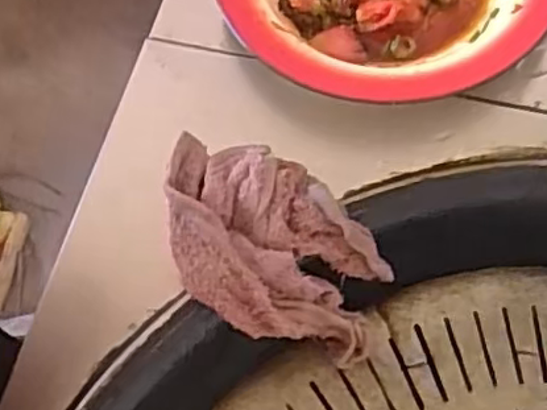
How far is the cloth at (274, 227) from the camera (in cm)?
45.1
